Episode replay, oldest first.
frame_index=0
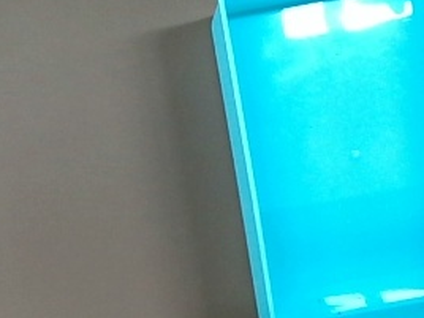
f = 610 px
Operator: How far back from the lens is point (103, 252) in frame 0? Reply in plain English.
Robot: Measured from the camera, point (103, 252) in frame 0 is 0.578 m away.
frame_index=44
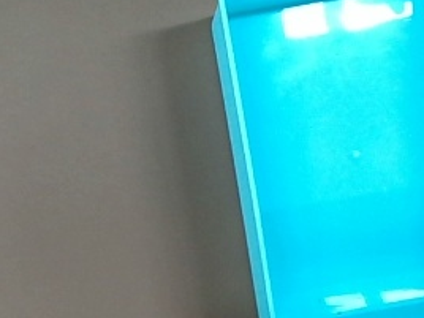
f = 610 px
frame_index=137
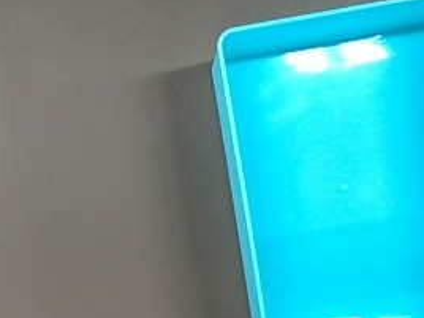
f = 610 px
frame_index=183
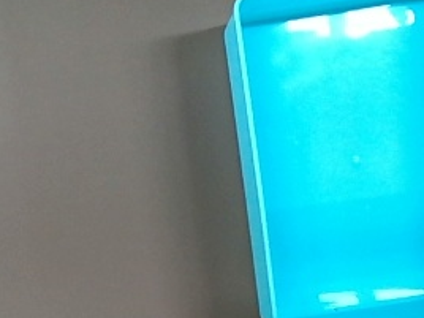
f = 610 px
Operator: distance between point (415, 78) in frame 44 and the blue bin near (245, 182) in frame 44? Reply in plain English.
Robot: The distance separating point (415, 78) in frame 44 and the blue bin near (245, 182) in frame 44 is roughly 0.202 m.
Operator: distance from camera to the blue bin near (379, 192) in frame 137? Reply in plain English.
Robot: The camera sees the blue bin near (379, 192) in frame 137 at a depth of 0.673 m.
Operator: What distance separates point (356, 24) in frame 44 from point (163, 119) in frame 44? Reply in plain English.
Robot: The distance separating point (356, 24) in frame 44 and point (163, 119) in frame 44 is roughly 0.199 m.
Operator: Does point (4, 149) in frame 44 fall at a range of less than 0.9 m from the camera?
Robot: Yep
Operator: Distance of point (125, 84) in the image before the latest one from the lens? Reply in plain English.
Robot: The camera sees point (125, 84) in the image before the latest one at a depth of 0.634 m.
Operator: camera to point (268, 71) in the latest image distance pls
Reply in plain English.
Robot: The photo places point (268, 71) in the latest image at a depth of 0.631 m.
